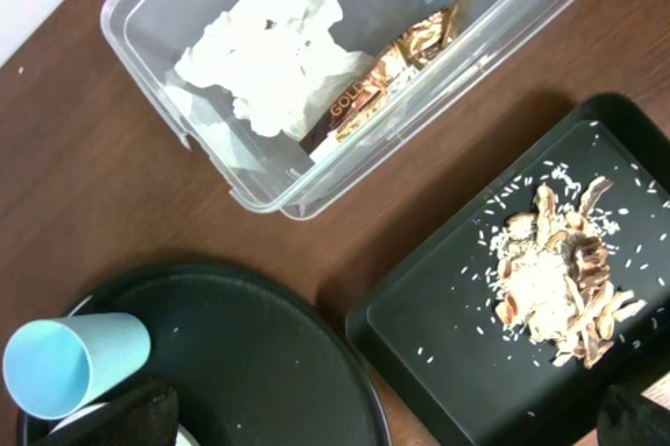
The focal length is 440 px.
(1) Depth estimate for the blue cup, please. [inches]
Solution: 14.6 inches.
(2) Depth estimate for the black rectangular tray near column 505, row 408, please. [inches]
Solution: 14.5 inches.
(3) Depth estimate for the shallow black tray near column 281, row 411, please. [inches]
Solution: 15.6 inches.
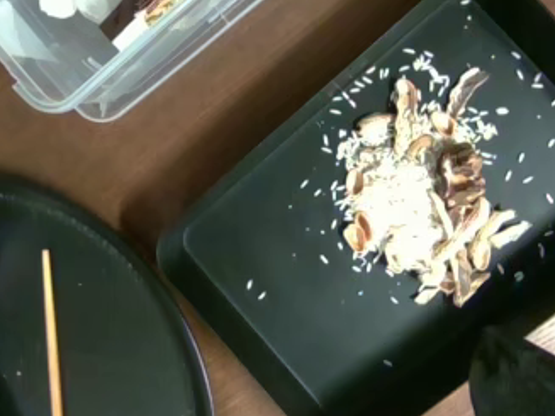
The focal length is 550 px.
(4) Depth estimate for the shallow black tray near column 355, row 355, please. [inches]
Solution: 14.5 inches.
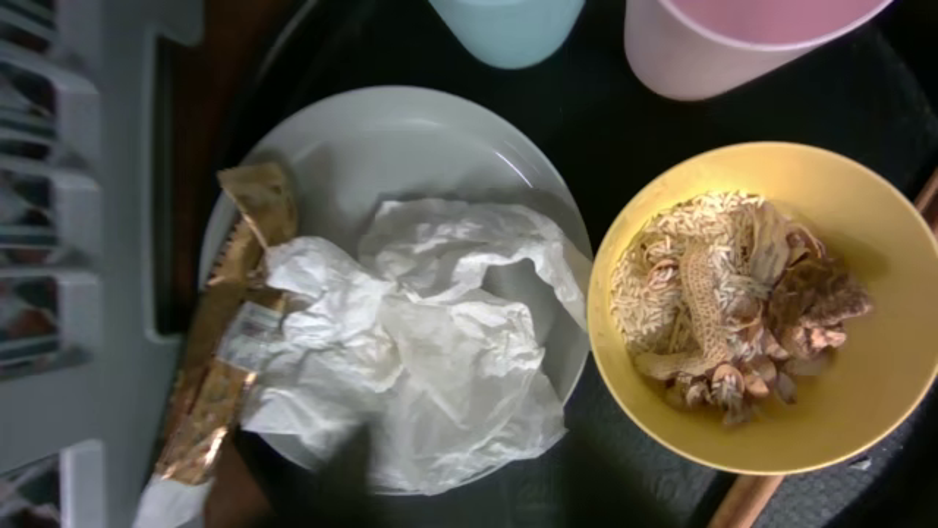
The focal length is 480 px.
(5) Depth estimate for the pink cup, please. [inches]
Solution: 5.6 inches.
